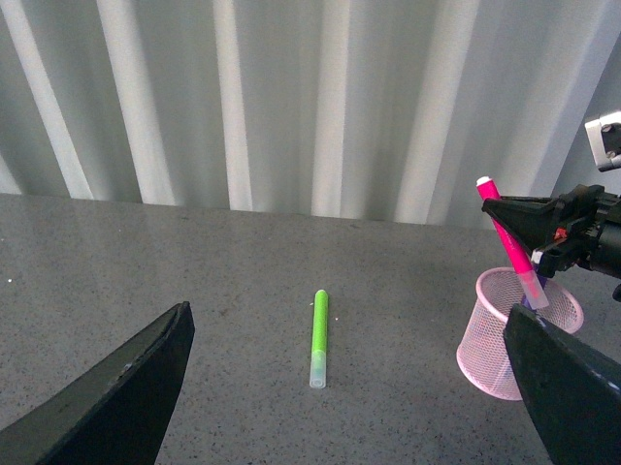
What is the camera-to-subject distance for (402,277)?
537mm

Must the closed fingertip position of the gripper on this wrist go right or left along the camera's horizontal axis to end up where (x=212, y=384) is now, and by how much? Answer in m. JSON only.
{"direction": "left", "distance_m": 0.105}

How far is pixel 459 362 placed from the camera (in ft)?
1.356

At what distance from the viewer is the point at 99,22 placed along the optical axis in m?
0.551

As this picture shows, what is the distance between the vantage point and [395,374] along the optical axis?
0.397 meters

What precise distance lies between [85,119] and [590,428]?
2.402 feet

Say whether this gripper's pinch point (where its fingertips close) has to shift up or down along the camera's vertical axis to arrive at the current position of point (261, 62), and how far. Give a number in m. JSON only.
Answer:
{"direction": "up", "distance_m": 0.273}

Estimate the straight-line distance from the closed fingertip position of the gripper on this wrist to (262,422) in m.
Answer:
0.288

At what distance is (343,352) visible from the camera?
0.420m

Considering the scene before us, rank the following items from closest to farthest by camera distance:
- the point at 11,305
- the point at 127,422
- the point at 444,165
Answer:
the point at 127,422, the point at 11,305, the point at 444,165

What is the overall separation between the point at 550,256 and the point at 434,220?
1.314 feet

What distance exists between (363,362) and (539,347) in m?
0.340

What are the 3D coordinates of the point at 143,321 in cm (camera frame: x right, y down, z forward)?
(-19.4, 9.6, 44.7)

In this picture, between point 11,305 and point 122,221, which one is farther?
point 122,221

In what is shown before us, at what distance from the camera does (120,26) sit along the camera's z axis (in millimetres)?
520

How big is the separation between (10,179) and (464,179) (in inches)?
31.73

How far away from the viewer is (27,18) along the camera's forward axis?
519 millimetres

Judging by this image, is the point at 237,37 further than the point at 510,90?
No

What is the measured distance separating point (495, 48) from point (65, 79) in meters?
0.631

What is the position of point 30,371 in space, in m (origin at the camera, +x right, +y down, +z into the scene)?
(-0.280, 0.133, 0.383)

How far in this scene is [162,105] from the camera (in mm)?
595

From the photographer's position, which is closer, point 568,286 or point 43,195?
point 568,286

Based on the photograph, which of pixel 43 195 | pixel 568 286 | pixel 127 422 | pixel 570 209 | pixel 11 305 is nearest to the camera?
pixel 127 422

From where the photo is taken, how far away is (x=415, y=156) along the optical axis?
0.610 m

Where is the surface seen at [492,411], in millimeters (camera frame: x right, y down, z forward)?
(173, 165, 365)

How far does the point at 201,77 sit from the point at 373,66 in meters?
0.264

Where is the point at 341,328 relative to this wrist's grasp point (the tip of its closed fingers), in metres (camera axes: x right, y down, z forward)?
(0.026, 0.084, 0.347)
